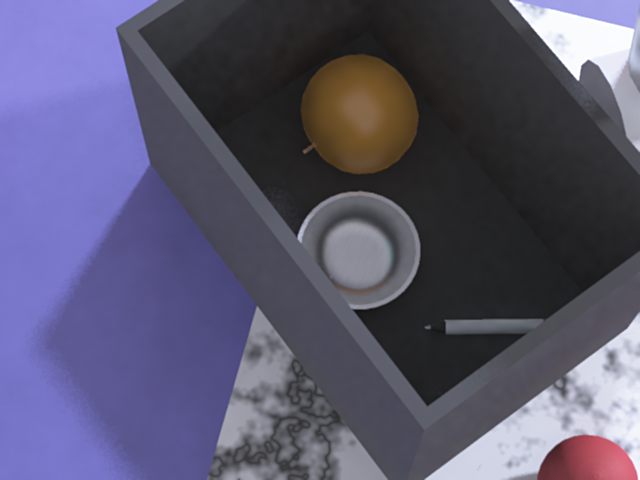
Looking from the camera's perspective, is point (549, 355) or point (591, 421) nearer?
point (549, 355)

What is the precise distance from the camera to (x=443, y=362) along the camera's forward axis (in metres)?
1.09

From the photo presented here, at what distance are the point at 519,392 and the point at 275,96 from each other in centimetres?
30.0

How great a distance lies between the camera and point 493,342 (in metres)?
1.10

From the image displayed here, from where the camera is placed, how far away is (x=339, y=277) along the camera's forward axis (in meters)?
1.11

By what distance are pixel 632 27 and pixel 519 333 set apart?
25.8 centimetres

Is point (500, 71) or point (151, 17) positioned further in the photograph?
point (500, 71)

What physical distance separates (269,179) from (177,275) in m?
0.10

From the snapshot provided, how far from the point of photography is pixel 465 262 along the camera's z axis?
1115mm

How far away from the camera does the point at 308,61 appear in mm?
1146

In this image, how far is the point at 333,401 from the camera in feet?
3.50

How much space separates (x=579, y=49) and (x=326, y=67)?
20.8 centimetres

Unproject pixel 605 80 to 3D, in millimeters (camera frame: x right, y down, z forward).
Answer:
(174, -97, 957)

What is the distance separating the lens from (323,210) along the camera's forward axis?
1.11 metres

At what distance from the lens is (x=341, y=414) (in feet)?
3.52

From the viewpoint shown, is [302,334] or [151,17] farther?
[302,334]

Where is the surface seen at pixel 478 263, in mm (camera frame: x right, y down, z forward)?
(112, 17, 1115)
